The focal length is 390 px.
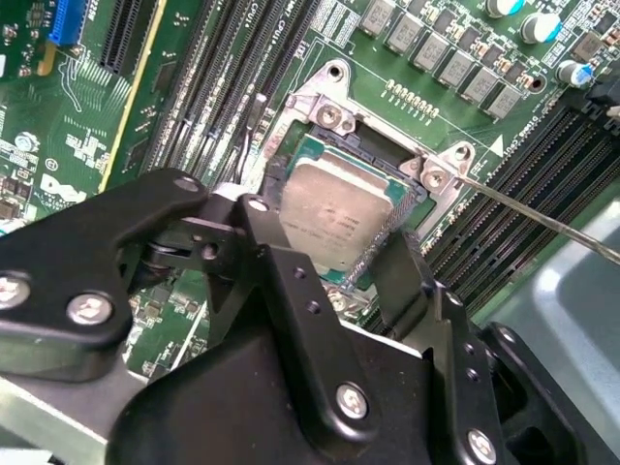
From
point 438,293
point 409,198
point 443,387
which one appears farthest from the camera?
point 409,198

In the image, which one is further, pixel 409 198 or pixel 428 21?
pixel 409 198

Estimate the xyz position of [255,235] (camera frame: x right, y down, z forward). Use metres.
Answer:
(-0.014, 0.002, 0.099)

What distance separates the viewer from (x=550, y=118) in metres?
0.136

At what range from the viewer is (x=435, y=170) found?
143 mm

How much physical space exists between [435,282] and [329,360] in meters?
0.069

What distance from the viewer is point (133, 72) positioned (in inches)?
5.37

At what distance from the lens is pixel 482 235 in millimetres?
159

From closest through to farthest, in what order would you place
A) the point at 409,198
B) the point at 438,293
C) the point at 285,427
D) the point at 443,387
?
1. the point at 285,427
2. the point at 443,387
3. the point at 438,293
4. the point at 409,198

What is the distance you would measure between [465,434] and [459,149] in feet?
0.339

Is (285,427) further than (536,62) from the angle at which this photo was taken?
No

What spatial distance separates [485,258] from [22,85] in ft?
0.638

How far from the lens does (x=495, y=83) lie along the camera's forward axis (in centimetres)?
12.9

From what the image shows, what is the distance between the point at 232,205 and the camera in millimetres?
120

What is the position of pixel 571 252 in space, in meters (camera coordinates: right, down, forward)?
(0.110, 0.010, 0.160)

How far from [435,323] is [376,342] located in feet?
0.085

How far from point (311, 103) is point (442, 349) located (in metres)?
0.091

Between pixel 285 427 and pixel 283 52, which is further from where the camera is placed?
pixel 283 52

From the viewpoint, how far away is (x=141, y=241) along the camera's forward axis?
3.52 inches

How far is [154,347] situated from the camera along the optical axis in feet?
0.666

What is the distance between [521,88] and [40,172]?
0.188m

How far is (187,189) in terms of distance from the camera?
106 millimetres

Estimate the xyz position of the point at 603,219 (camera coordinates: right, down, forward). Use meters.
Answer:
(0.118, -0.004, 0.153)
